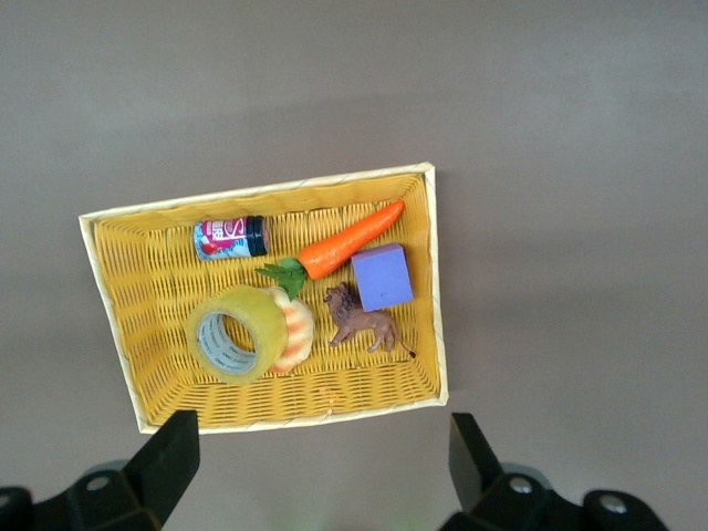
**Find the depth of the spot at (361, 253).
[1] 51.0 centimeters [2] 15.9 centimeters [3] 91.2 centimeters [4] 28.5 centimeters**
1

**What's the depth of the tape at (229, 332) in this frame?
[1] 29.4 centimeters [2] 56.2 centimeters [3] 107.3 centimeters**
2

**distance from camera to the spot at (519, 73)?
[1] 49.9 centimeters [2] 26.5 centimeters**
1

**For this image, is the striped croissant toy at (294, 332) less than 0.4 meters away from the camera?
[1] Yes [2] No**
2

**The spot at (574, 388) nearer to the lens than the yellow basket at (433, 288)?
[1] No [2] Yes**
1

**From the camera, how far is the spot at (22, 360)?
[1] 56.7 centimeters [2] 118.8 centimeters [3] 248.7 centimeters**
1

